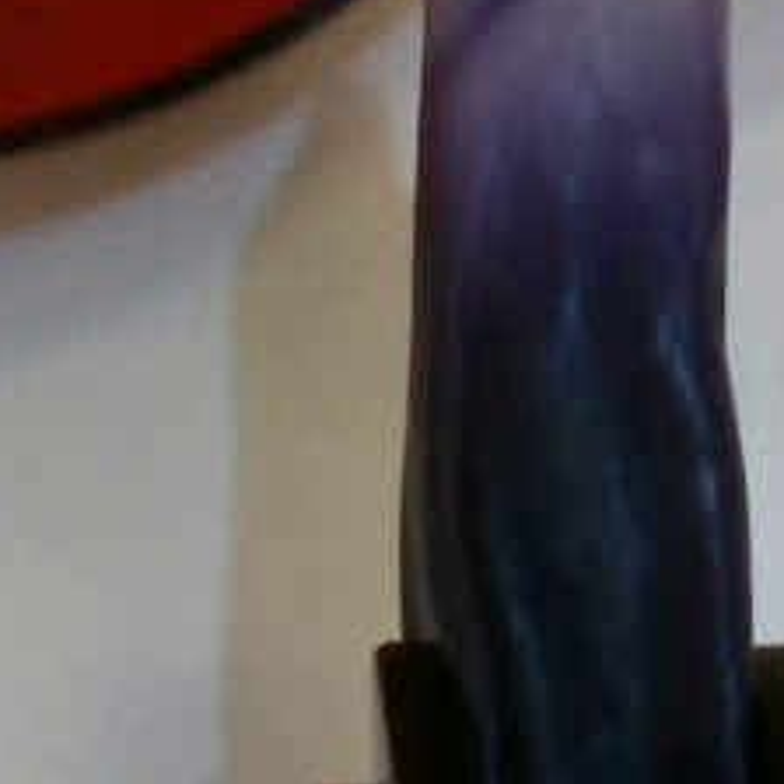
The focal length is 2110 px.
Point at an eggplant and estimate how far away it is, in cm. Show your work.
Location: (572, 435)
Endpoints: (413, 334), (717, 324)
Size in pixels = √((717 − 413)² + (334 − 324)²) = 304 px
Physical size ≈ 2.5 cm
Depth = focal length × physical size / size in pixels = 2110 × 2.5 / 304 = 17.4 cm
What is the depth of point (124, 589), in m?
0.318
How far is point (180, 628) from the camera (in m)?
0.316
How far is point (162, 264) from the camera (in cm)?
32.7
